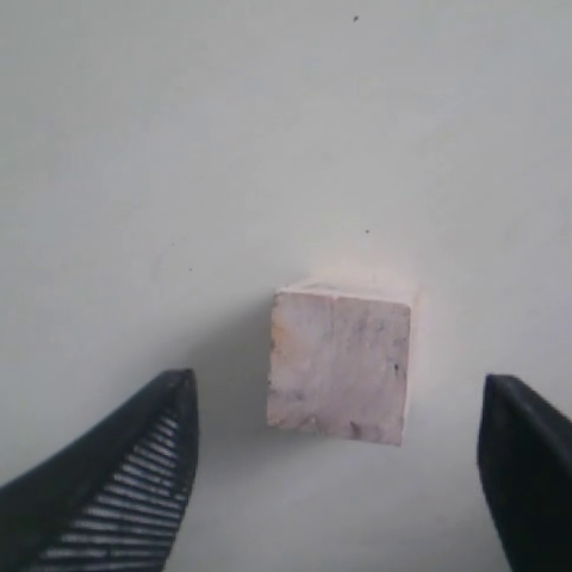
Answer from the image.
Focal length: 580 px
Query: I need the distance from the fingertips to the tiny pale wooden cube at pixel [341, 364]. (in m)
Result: approximately 0.035 m
